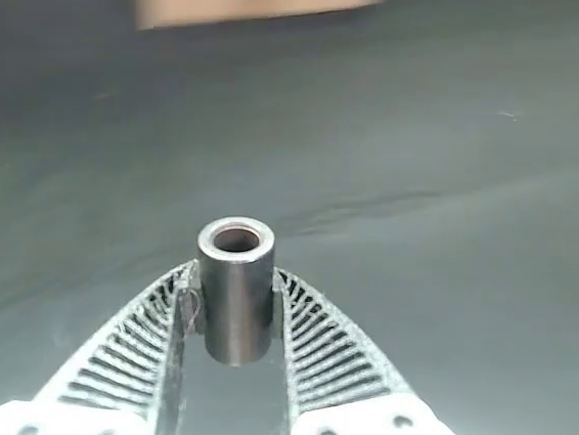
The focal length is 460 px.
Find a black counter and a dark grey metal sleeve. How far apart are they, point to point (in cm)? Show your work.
Black counter: pixel (436, 115), depth ≈ 35.0 cm
Dark grey metal sleeve: pixel (236, 289), depth ≈ 11.8 cm
Offset across the image ≈ 16.5 cm
Depth offset = 35.0 − 11.8 = 23.2 cm
Straight-line distance = √(offset across the image² + depth offset²) = √(16.5² + 23.2²) = 28.5 cm
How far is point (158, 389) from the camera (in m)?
0.086
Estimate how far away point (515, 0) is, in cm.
43.5
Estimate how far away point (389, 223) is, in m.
0.296
